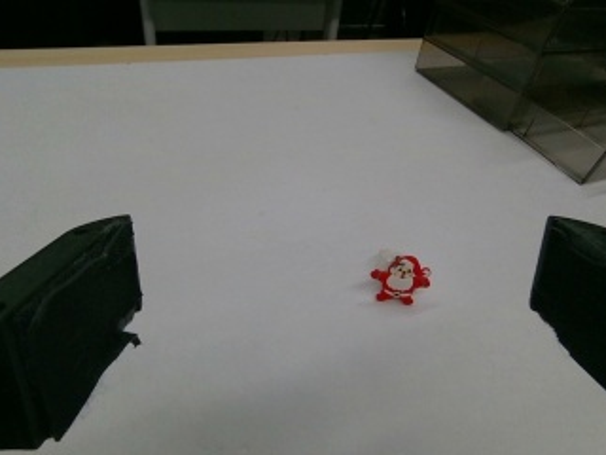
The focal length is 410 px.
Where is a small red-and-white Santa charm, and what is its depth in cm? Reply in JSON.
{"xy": [404, 277], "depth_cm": 19.5}
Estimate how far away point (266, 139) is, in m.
0.300
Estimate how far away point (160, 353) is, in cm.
16.7
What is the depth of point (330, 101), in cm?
35.9
